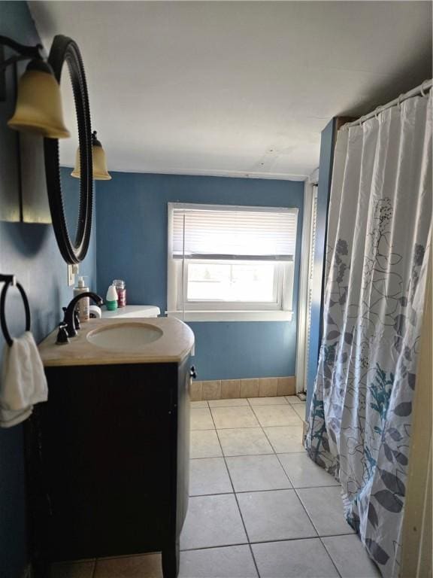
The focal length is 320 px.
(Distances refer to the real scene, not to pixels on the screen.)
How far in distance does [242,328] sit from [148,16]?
2269mm

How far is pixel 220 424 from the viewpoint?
8.17 ft

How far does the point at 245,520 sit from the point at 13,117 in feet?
6.05

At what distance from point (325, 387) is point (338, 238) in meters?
0.83

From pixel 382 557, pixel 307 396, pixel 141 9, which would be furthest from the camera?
pixel 307 396

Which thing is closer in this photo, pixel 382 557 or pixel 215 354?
pixel 382 557

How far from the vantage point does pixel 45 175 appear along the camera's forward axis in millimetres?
1149

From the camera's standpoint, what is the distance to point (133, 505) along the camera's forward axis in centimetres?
120

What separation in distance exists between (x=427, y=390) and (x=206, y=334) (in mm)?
1914

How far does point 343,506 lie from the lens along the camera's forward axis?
65.7 inches

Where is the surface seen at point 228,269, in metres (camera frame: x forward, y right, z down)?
(2.86, 0.11, -0.18)

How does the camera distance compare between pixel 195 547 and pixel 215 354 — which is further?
pixel 215 354

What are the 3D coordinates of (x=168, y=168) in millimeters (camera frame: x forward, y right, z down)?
(2580, -379, -959)

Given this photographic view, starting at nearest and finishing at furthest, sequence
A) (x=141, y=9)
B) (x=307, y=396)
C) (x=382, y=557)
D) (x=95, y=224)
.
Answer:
(x=141, y=9) < (x=382, y=557) < (x=307, y=396) < (x=95, y=224)

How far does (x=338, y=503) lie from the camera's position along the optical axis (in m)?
1.70

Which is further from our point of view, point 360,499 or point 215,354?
point 215,354

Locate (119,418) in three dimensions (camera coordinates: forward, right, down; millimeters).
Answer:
(1146, -343, 455)

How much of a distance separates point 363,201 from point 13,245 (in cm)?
145

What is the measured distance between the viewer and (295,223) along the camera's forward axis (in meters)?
2.84

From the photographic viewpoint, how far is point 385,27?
1065 mm

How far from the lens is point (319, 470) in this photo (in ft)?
6.46

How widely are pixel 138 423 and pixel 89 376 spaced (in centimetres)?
24

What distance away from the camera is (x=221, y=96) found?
1.49 meters
